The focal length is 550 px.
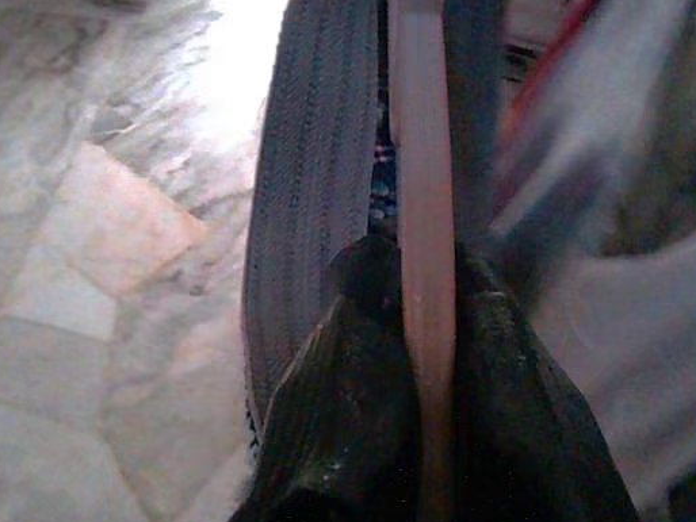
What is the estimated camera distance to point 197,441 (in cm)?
74.7

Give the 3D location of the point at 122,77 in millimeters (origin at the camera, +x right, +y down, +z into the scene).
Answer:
(-482, -392, 1162)

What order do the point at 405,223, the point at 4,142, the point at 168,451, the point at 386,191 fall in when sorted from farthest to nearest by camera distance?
the point at 4,142 → the point at 168,451 → the point at 386,191 → the point at 405,223

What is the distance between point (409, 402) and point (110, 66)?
1306 mm

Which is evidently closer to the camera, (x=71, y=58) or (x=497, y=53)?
(x=497, y=53)

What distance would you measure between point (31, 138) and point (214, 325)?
0.53 m

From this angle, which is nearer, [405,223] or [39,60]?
[405,223]

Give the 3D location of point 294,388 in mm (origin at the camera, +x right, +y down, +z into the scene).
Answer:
(-6, 14, 63)

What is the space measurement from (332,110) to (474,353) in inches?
2.55

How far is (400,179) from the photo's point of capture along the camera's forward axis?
0.08 metres

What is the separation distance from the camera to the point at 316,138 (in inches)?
4.30

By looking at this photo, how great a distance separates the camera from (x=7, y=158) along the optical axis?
0.98 metres

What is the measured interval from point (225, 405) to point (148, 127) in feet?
1.96

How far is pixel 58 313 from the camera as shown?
83.0 cm

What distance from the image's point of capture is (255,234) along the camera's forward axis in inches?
4.32

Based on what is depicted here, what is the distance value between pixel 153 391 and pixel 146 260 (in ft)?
0.74

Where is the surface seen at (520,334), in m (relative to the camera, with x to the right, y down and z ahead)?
(0.020, 0.009, 0.065)

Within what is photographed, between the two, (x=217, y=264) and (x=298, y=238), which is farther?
(x=217, y=264)

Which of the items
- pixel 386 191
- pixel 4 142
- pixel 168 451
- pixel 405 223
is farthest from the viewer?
pixel 4 142

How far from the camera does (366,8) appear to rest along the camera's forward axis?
10.9 cm

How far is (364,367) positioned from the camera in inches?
2.44

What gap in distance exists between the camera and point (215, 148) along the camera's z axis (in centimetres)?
107.4

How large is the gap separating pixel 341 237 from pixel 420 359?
4.5 centimetres
